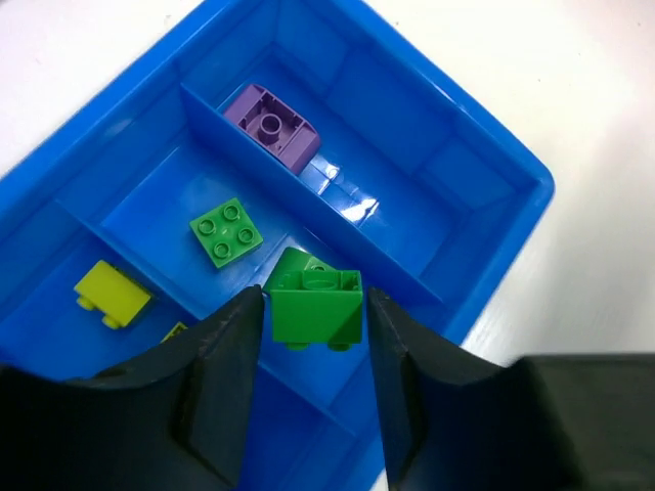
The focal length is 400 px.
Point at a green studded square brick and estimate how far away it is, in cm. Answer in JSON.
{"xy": [226, 232], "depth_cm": 23.3}
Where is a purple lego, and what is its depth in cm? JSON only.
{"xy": [271, 123], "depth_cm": 25.3}
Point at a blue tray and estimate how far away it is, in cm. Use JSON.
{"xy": [420, 194], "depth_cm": 28.9}
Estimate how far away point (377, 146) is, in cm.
28.5
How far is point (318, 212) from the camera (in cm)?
22.6
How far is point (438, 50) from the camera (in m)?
0.318
